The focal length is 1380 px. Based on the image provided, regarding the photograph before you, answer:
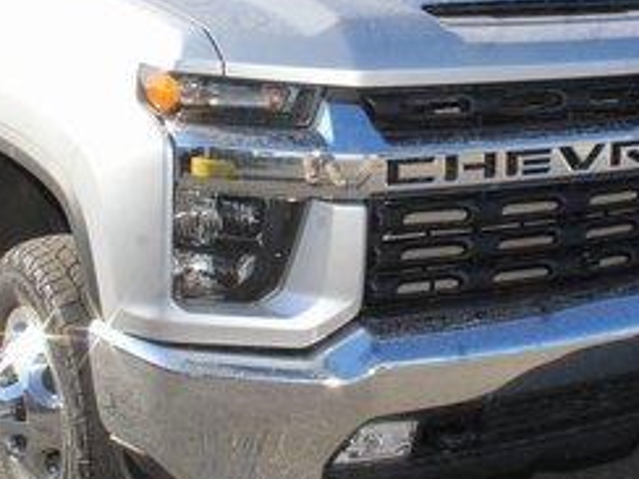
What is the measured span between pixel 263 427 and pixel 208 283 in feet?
1.02

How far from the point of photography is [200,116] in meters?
2.79

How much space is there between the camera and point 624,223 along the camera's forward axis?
315 centimetres

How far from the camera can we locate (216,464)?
9.35 feet

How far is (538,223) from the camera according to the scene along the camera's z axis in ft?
9.87

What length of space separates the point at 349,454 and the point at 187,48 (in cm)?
90

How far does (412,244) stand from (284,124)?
0.37 meters

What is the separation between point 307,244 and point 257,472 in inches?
18.9

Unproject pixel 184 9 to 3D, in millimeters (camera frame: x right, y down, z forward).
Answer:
(-292, -499, 2962)

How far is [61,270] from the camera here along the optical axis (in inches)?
127

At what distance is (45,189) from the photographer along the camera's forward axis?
11.2 feet

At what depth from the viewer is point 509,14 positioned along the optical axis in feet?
10.2

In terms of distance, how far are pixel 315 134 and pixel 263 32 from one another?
0.83ft

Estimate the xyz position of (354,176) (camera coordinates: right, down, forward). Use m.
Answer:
(0.07, -0.13, 2.75)

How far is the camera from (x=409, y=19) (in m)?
2.91

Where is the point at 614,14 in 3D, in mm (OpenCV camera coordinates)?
(691, -528, 3213)

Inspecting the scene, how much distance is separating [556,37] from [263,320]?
89 cm

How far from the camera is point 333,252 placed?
2780 mm
